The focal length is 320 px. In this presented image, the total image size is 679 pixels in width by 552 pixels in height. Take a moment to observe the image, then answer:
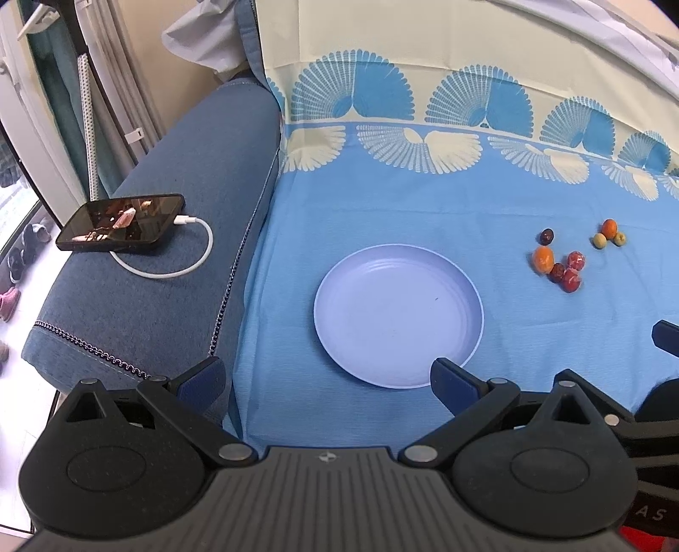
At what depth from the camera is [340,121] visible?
2.025 feet

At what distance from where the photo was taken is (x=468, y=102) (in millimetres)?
567

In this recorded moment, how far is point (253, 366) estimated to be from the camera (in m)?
0.336

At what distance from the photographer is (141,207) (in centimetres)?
28.8

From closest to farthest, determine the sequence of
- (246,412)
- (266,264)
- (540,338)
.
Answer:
(246,412)
(540,338)
(266,264)

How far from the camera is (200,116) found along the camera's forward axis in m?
0.474

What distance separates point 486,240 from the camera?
0.441 m

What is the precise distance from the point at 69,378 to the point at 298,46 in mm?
677

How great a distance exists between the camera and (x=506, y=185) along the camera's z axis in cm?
51.5

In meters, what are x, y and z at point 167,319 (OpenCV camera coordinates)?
(-0.148, 0.033, 0.260)

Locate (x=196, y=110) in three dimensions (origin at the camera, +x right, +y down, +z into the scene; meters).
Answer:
(-0.257, -0.332, 0.502)

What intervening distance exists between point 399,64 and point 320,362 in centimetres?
59.7

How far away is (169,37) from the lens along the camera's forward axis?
45.2 centimetres

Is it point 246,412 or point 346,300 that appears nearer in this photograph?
point 246,412

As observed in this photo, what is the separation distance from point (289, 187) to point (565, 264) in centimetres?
49.0

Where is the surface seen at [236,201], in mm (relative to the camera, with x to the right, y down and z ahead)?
(-128, -112, 408)

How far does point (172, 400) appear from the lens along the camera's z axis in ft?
0.255

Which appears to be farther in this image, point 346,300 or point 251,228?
point 251,228

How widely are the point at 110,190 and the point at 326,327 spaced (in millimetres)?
742

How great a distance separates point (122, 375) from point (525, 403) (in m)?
0.266

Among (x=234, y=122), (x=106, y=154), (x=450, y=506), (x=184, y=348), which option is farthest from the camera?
(x=106, y=154)

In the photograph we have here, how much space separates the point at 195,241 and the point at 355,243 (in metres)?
0.237

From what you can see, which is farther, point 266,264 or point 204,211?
point 266,264
